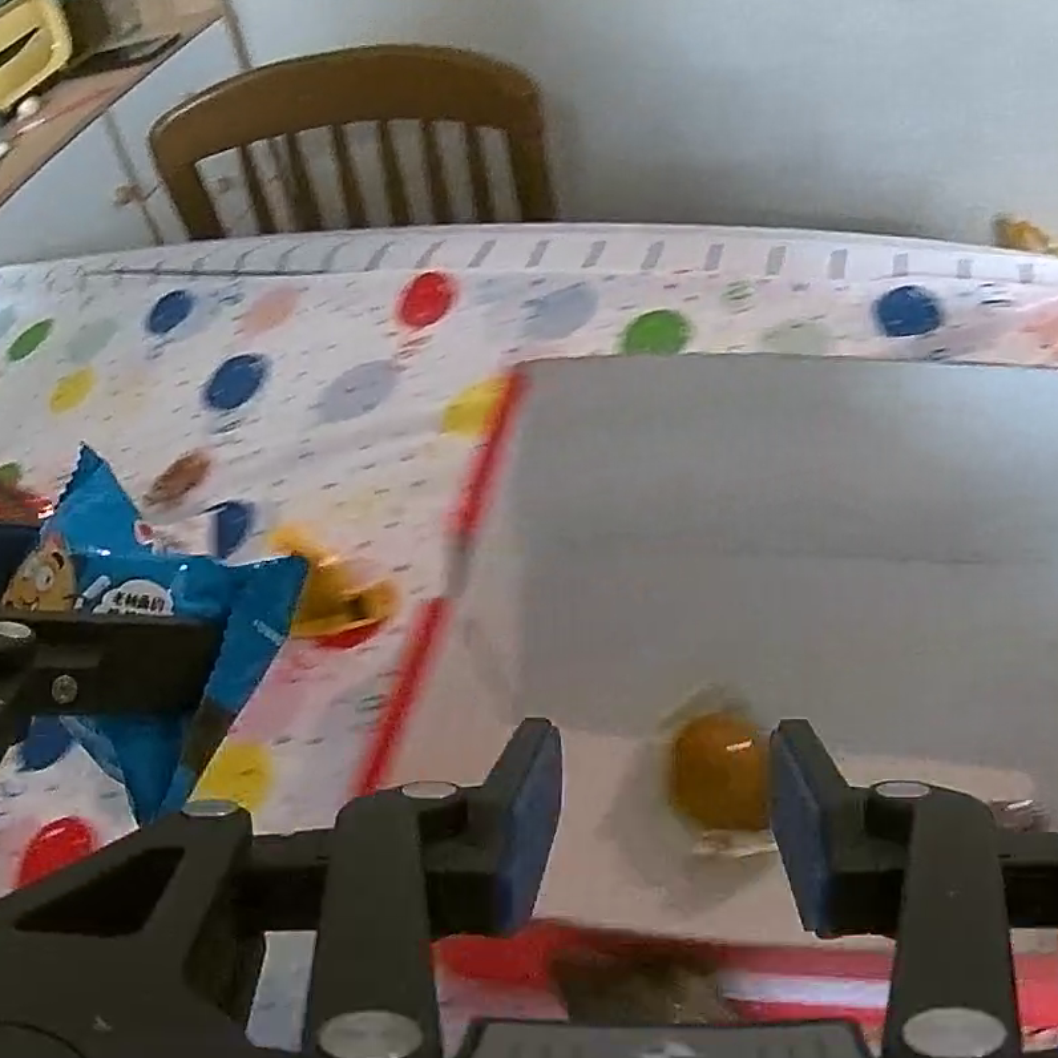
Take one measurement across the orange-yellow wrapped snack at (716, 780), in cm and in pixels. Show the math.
Physical span ≈ 4.5 cm
Edge pixels: (715, 709), (718, 836)
Span in the image = √((718 - 715)² + (836 - 709)²) = 127 px
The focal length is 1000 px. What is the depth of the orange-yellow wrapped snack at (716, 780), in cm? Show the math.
Depth = focal length × physical span / span in the image = 1000 × 4.5 / 127 = 35.4 cm
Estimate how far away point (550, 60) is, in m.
1.154
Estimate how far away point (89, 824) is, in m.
0.362
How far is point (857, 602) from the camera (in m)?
0.402
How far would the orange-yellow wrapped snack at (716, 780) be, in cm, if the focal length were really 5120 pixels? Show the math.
Depth = focal length × physical span / span in the image = 5120 × 4.5 / 127 = 181.4 cm
